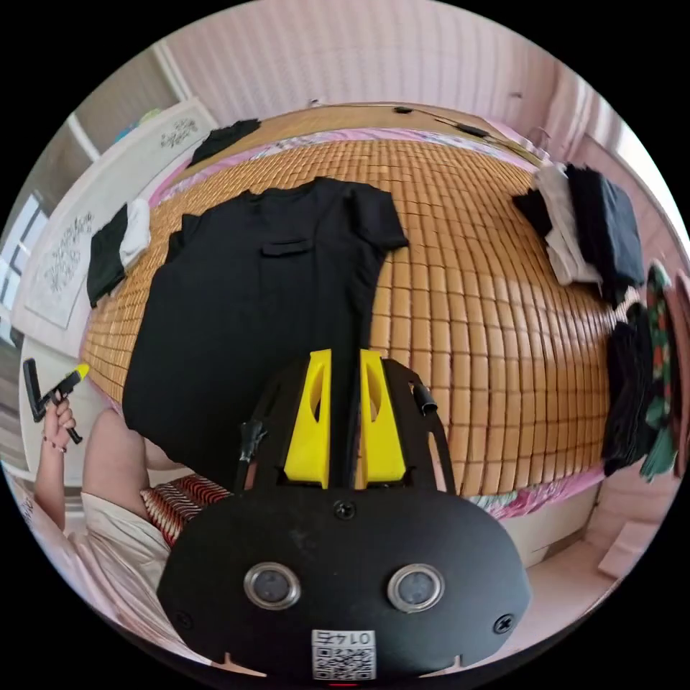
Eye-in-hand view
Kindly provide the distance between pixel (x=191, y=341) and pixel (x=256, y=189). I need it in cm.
42.9 cm.
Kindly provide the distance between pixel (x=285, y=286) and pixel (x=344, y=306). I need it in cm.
9.6 cm.
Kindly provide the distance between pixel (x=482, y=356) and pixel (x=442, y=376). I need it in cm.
6.2 cm.
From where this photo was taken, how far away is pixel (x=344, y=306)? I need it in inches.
9.9 in.
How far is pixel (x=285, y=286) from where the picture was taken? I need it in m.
0.274 m.
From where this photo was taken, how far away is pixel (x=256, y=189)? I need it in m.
0.396 m.
